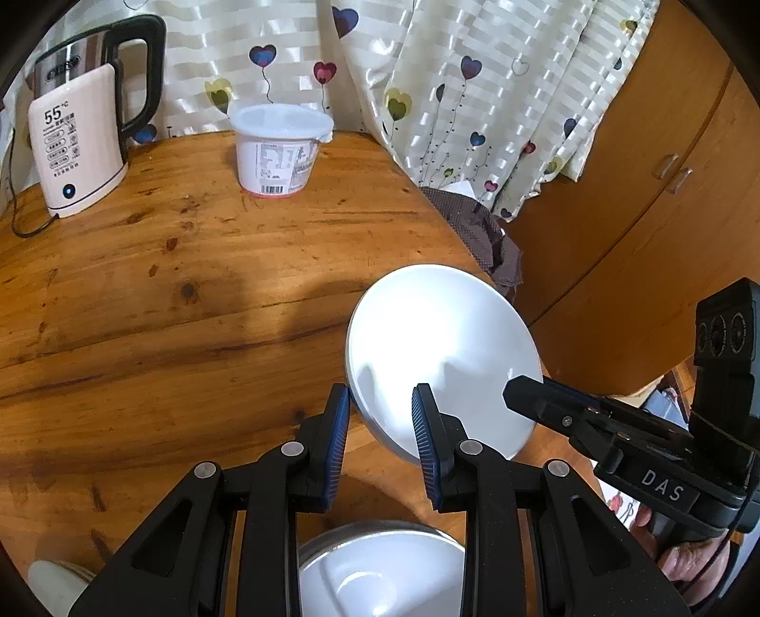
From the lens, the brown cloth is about 0.67 m away.
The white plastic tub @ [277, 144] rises 0.09 m from the table.
